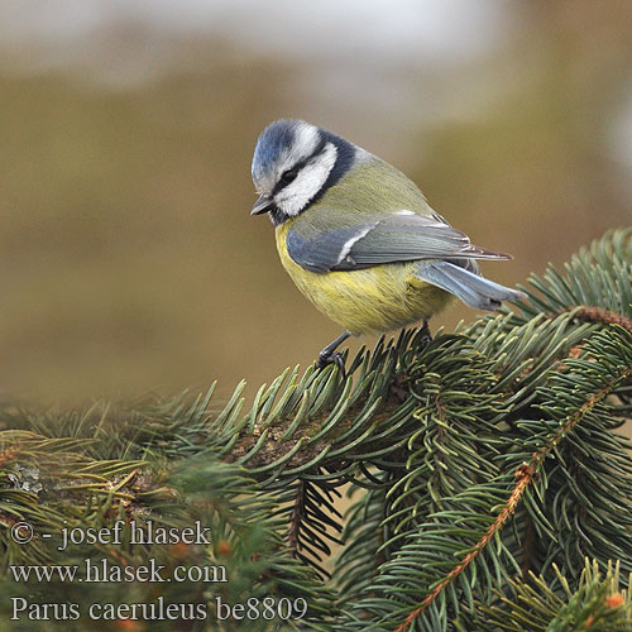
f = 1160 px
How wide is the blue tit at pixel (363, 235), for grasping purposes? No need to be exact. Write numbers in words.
five centimetres

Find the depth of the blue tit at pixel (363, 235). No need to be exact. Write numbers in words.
thirty-five centimetres

